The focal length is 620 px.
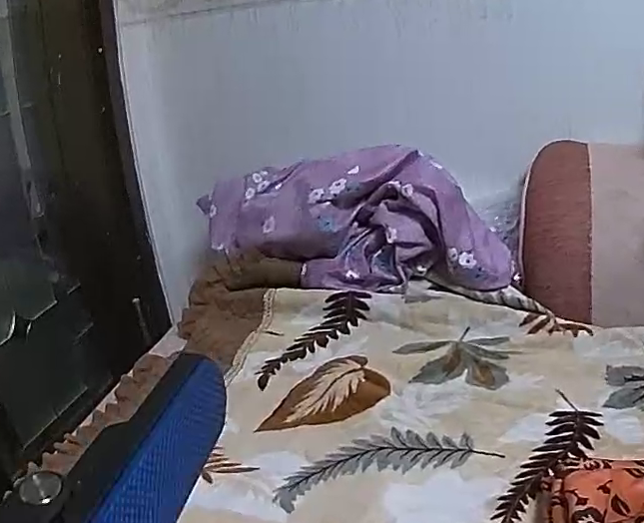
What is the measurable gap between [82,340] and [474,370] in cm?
84.9

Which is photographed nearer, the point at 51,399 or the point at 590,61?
the point at 590,61

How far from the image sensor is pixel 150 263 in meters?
1.399

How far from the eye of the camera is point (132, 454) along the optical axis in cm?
9.6

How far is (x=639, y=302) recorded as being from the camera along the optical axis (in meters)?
0.797

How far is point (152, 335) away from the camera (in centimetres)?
143.8

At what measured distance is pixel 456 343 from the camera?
2.620 ft

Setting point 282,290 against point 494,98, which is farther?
point 494,98

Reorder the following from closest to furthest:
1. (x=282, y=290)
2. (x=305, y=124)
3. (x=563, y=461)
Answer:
(x=563, y=461), (x=282, y=290), (x=305, y=124)

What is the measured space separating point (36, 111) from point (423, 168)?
75.1 cm

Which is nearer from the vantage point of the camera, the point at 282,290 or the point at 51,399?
the point at 282,290

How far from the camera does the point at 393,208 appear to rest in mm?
878

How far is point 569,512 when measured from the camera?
0.474 m

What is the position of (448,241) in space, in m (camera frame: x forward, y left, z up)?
(0.855, -0.179, 0.028)

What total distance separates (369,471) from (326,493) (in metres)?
0.054

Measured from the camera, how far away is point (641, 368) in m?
0.712

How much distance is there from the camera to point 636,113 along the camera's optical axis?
976 mm

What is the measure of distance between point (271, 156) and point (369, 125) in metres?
0.236

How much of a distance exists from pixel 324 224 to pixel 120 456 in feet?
2.662

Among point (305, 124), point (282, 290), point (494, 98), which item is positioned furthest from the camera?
point (305, 124)

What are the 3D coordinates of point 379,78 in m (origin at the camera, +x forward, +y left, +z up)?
(1.135, -0.105, 0.350)

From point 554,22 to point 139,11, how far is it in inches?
34.92

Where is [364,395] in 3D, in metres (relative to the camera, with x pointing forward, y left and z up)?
(0.737, -0.048, -0.164)
